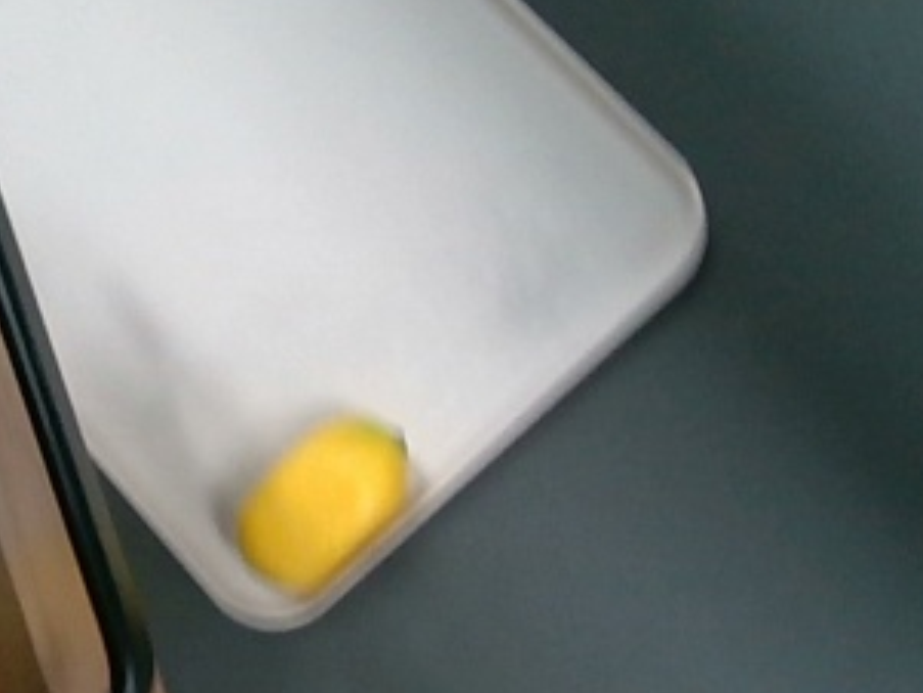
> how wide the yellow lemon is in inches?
2.0
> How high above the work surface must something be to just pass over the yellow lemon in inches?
1.8
